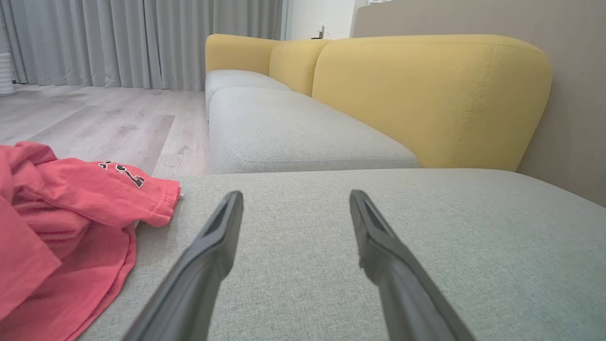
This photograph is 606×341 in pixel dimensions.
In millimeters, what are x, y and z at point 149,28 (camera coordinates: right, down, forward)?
(-1753, -1622, 2998)

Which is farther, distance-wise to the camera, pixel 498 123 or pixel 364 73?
pixel 364 73

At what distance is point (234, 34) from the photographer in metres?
3.31

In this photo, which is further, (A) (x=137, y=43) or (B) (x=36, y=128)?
(A) (x=137, y=43)

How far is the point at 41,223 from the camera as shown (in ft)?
0.58

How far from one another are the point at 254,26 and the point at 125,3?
4.680ft

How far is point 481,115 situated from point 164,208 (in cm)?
77.1

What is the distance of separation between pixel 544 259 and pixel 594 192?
2.052 ft

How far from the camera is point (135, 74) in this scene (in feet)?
10.24

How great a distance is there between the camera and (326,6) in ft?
7.11

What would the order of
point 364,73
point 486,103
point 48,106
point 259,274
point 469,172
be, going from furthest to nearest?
1. point 48,106
2. point 364,73
3. point 486,103
4. point 469,172
5. point 259,274

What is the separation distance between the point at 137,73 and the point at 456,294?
379.1 centimetres

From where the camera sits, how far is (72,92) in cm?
255.4

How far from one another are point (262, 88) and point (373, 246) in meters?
1.55

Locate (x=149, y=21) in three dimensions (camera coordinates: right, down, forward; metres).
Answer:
(-1.732, -1.695, 2.971)

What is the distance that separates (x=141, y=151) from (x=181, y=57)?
7.495 ft

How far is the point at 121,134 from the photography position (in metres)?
1.63

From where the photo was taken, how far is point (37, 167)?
0.21 meters

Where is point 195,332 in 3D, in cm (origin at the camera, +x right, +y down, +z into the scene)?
(-2.6, 3.9, 6.2)

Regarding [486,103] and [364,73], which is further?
[364,73]

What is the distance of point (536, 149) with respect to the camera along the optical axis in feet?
2.65

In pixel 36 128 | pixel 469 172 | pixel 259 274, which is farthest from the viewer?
pixel 36 128

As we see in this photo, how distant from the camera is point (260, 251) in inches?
10.14
